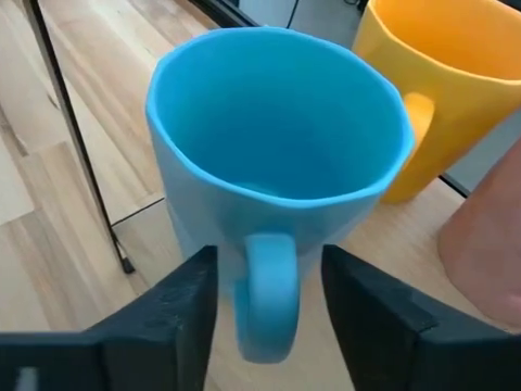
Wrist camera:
Input: A curtain drawn sideways across the camera's view hides the orange ceramic mug at (460, 75) sooner than the light blue ceramic mug at (275, 206). Was it drawn from the left or right?
Output: Right
Input: If the image were wrongly displayed as its mirror image, which way would one look from the light blue ceramic mug at (275, 206) to find the orange ceramic mug at (460, 75), left or right?
Output: Left
Input: Should the photographer's focus distance for the orange ceramic mug at (460, 75) be set farther or nearer compared with that for the light blue ceramic mug at (275, 206)?
Output: Farther
